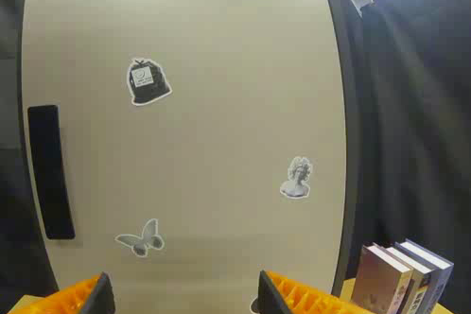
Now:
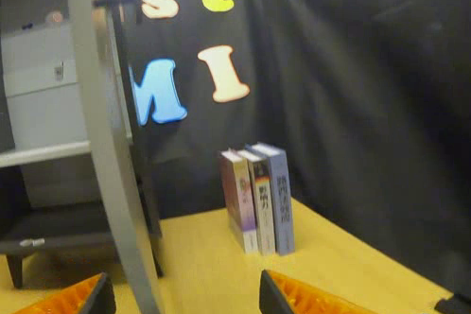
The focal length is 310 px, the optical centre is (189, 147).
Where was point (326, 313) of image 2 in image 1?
on the gripper
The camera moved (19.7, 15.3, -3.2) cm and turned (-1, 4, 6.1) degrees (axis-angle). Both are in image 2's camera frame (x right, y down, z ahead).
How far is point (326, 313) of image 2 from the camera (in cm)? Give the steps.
Same point in image 1: it moves with the camera, so can't triangulate
Depth ≈ 9.6 cm
